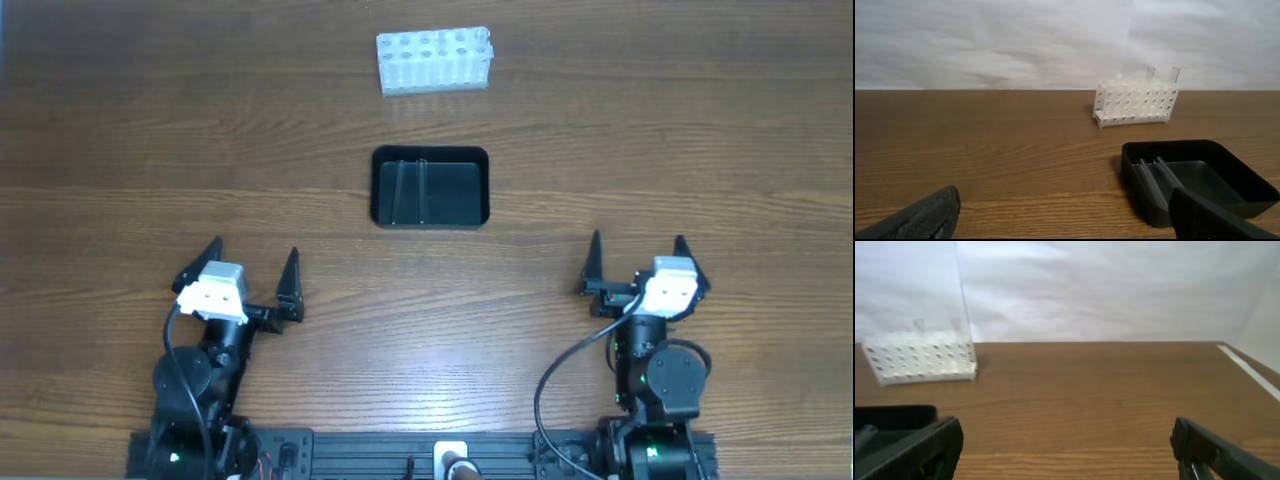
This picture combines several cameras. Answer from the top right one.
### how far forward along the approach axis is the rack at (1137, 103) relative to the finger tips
14.7 inches

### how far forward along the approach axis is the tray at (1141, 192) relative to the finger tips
5.9 inches

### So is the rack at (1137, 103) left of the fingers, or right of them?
right

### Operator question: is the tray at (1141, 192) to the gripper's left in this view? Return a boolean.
false

